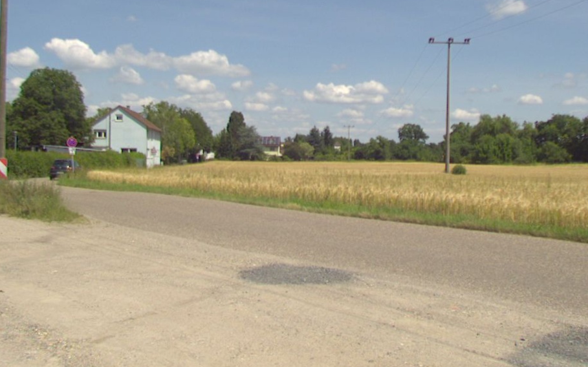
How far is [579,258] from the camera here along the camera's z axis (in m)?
8.60

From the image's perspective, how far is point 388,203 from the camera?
16.3 meters

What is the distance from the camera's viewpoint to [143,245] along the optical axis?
35.0 ft

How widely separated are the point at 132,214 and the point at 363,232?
6268 mm

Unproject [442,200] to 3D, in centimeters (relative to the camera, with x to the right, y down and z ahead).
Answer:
(340, 38, 1481)

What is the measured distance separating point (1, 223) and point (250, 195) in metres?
9.05

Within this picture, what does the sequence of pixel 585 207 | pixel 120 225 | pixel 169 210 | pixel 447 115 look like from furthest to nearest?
pixel 447 115, pixel 169 210, pixel 120 225, pixel 585 207

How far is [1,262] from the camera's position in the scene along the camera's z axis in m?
9.07

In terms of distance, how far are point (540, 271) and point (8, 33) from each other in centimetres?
1569

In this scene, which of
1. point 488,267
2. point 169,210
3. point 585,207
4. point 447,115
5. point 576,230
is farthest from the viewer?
point 447,115

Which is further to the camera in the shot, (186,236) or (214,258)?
(186,236)

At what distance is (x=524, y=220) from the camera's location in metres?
13.4

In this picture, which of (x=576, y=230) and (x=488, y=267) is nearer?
(x=488, y=267)

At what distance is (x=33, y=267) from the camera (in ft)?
28.4

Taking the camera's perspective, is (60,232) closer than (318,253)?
No

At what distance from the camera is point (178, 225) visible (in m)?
13.2

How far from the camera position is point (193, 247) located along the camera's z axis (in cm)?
1026

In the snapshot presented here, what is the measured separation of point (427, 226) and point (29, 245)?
739 cm

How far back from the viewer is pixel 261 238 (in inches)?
435

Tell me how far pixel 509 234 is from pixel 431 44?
2007 inches

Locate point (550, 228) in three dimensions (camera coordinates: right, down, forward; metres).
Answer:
(4.62, 0.78, 11.65)

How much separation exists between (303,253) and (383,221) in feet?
16.8

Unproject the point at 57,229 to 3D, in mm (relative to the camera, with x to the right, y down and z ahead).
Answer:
(-4770, 886, 13096)
